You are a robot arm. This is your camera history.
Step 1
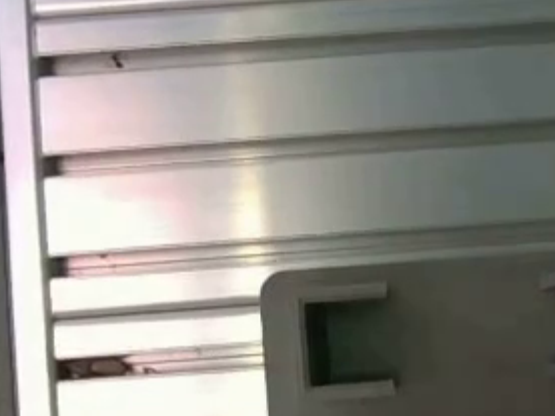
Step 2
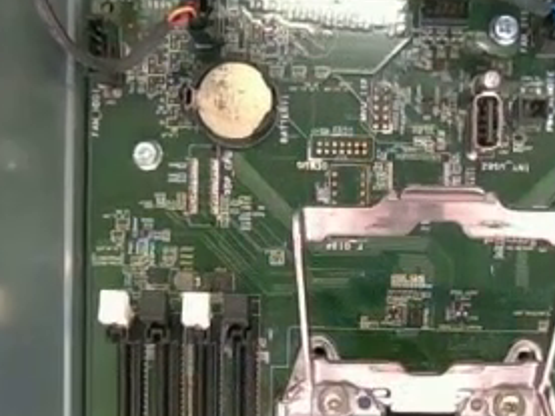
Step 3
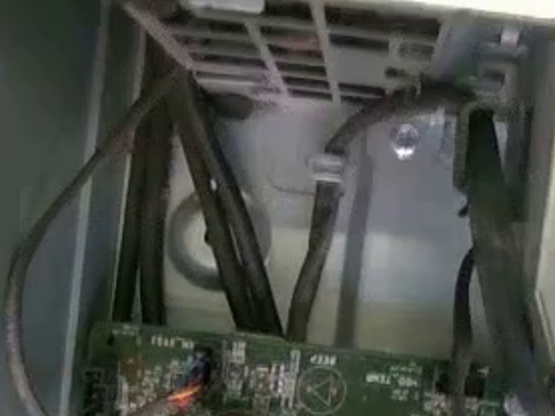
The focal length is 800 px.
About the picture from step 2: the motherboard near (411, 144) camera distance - 21.5 cm
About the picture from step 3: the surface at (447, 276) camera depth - 21.3 cm
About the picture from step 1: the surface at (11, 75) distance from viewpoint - 33.2 cm
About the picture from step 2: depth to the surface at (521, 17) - 21.3 cm
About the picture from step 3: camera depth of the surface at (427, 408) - 19.7 cm
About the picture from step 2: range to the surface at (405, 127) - 21.5 cm
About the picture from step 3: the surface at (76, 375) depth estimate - 20.3 cm
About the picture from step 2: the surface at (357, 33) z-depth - 21.9 cm
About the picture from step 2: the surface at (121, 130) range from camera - 22.5 cm
